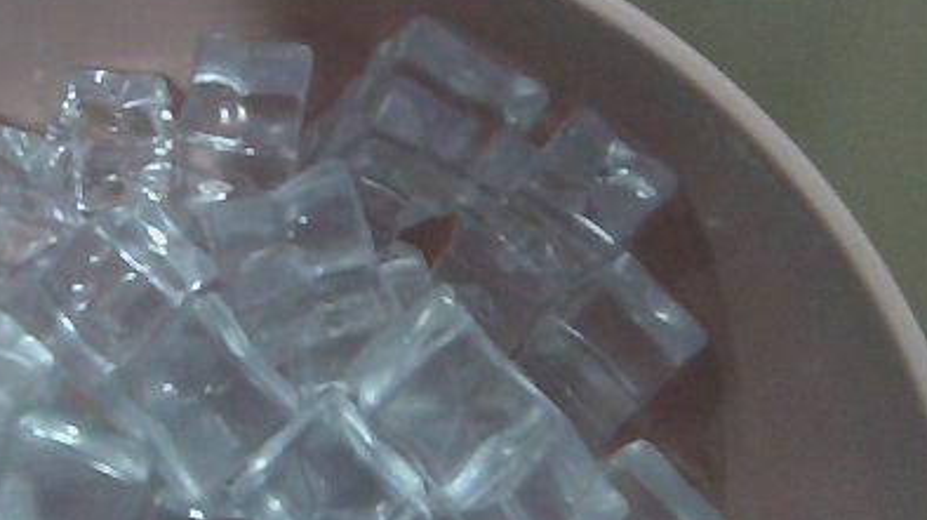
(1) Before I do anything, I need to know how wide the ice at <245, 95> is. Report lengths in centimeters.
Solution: 2.1 cm or so.
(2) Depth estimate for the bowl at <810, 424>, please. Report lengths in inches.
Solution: Roughly 6.2 in from the viewpoint.
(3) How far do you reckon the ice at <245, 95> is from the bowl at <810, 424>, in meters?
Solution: About 0.099 m.
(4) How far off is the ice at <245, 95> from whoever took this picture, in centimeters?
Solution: It's roughly 18.1 cm from the lens.
